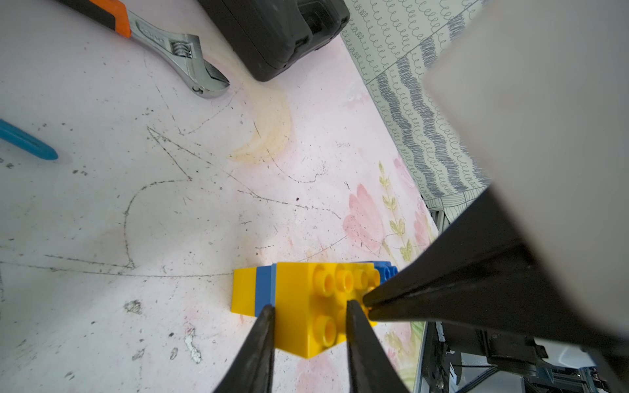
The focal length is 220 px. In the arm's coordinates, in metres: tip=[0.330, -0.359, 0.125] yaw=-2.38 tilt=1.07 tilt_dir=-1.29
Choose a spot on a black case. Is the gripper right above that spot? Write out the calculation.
Black case: at (272, 30)
Going straight down, the gripper lands at: (310, 315)
Error right in the image ≈ -0.007 m
Error up in the image ≈ 0.239 m
Image right, in the arm's axes = (cos(yaw), sin(yaw)) = (cos(-2.38), sin(-2.38)) = (-0.724, -0.690)
Image up, in the arm's axes = (-sin(yaw), cos(yaw)) = (0.690, -0.724)
Move = error right × image right + error up × image up = -0.007 × (-0.724, -0.690) + 0.239 × (0.690, -0.724) = (0.170, -0.168) m
Goal = tip + move = (0.330, -0.359) + (0.170, -0.168) = (0.500, -0.527) m
Distance to move = √(0.170² + (-0.168)²) = 0.239 m
Lined up (within 0.02 m)? 0.239 ≥ 0.02, so no
